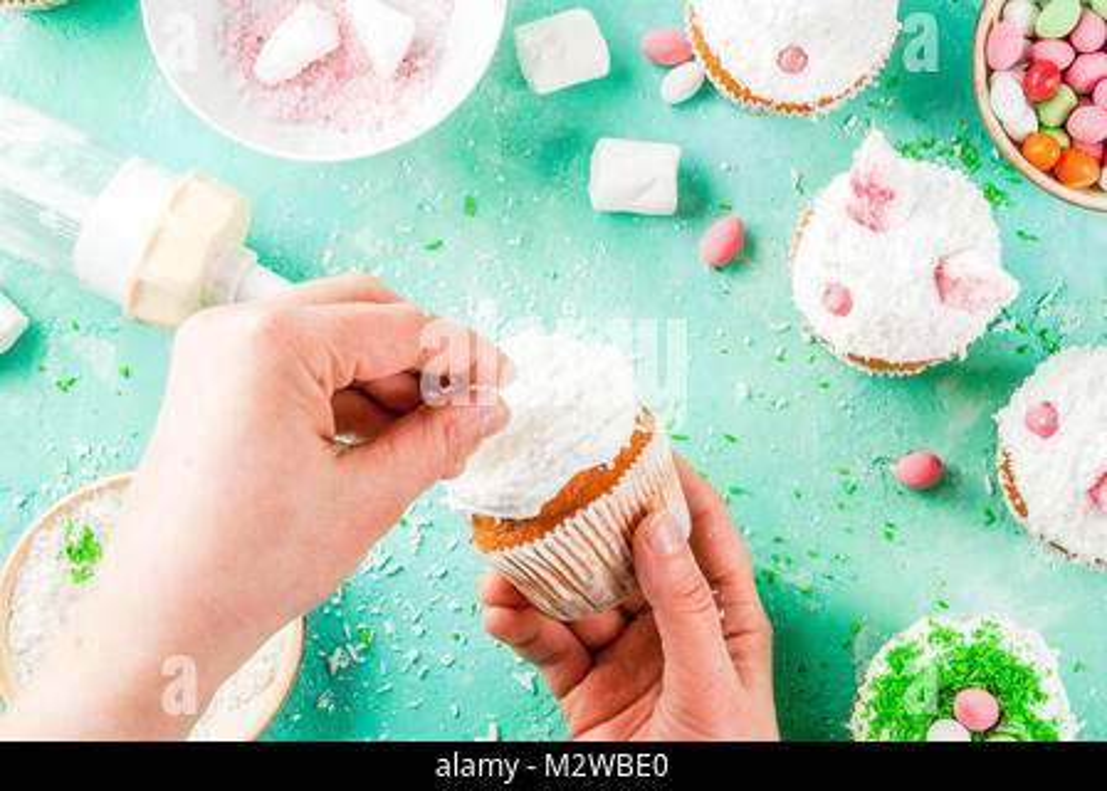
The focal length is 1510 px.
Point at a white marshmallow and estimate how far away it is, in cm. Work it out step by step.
Position in the image: (562, 50)
Edges: (520, 60), (606, 43)
Span in pixels = sqrt((606 - 520)**2 + (60 - 43)**2) = 88 px
Real span ~ 3.1 cm
Distance = focal length * real span / span in pixels = 1510 * 3.1 / 88 = 53.2 cm
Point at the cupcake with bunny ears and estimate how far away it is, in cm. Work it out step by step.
Position in the image: (898, 263)
Edges: (875, 132), (917, 372)
Span in pixels = sqrt((917 - 875)**2 + (372 - 132)**2) = 244 px
Real span ~ 7.9 cm
Distance = focal length * real span / span in pixels = 1510 * 7.9 / 244 = 48.9 cm
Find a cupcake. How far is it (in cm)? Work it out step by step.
Position in the image: (569, 478)
Edges: (559, 619), (576, 342)
Span in pixels = sqrt((576 - 559)**2 + (619 - 342)**2) = 278 px
Real span ~ 7.9 cm
Distance = focal length * real span / span in pixels = 1510 * 7.9 / 278 = 42.9 cm
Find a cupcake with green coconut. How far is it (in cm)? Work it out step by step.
Position in the image: (964, 685)
Edges: (858, 690), (1061, 685)
Span in pixels = sqrt((1061 - 858)**2 + (690 - 685)**2) = 203 px
Real span ~ 6.7 cm
Distance = focal length * real span / span in pixels = 1510 * 6.7 / 203 = 49.8 cm
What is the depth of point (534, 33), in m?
0.532
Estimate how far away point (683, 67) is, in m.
0.533
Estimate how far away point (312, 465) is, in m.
0.389
